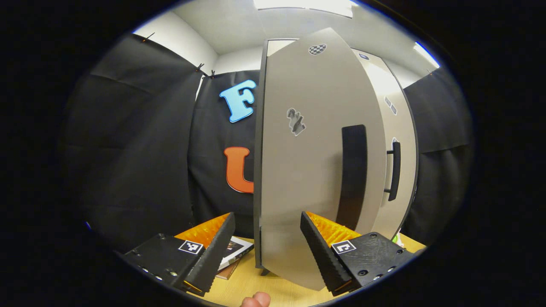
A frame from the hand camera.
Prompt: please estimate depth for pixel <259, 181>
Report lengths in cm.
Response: about 32.2cm

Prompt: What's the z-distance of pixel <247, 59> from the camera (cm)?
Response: about 131.6cm

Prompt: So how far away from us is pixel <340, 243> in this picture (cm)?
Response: about 7.0cm

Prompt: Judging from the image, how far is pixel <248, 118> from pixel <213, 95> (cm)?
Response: about 37.1cm

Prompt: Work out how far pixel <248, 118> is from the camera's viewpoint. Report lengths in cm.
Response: about 85.0cm

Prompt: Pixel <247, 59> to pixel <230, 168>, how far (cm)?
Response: about 158.0cm

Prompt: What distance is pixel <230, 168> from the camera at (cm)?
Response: about 78.9cm

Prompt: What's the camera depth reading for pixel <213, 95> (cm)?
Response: about 86.6cm

